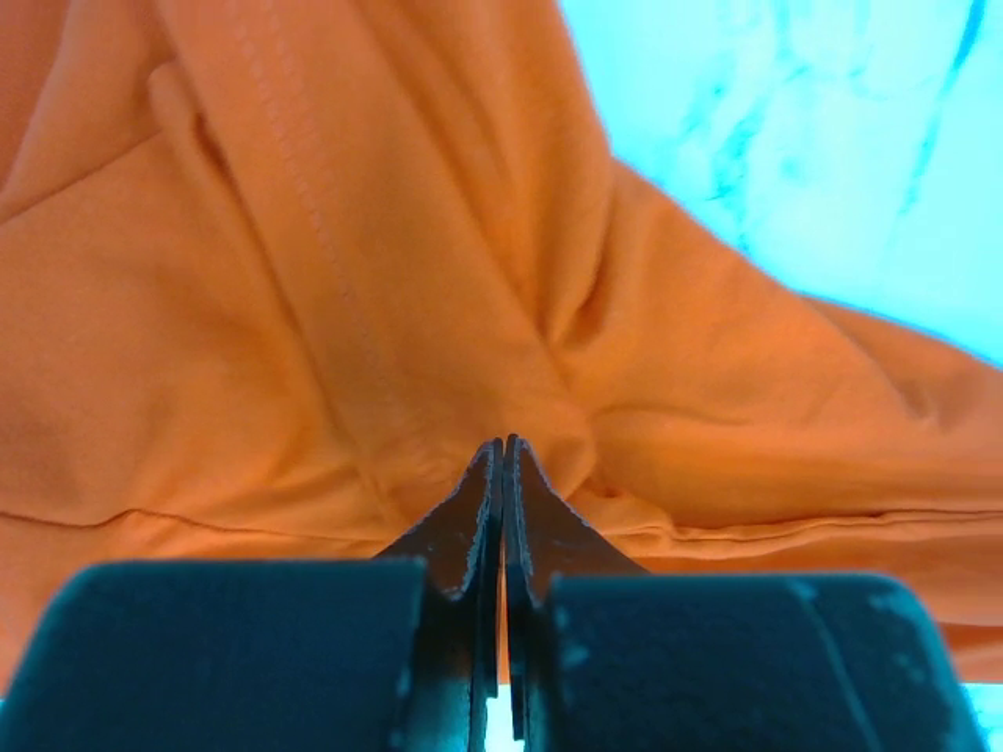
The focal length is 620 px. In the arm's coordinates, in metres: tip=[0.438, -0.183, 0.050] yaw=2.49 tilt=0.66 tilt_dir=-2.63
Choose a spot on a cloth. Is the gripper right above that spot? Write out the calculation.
Cloth: at (333, 243)
Going straight down, the gripper lands at: (487, 433)
Offset right in the picture ≈ -0.035 m
Offset up in the picture ≈ 0.050 m
Picture right, in the arm's axes = (cos(yaw), sin(yaw)) = (cos(2.49), sin(2.49)) = (-0.795, 0.606)
Picture up, in the arm's axes = (-sin(yaw), cos(yaw)) = (-0.606, -0.795)
Move = offset right × picture right + offset up × picture up = -0.035 × (-0.795, 0.606) + 0.050 × (-0.606, -0.795) = (-0.002, -0.061) m
New position = tip + move = (0.438, -0.183) + (-0.002, -0.061) = (0.436, -0.244) m
Length of the move = √((-0.002)² + (-0.061)²) = 0.061 m
Lined up (within 0.02 m)? 0.061 ≥ 0.02, so no
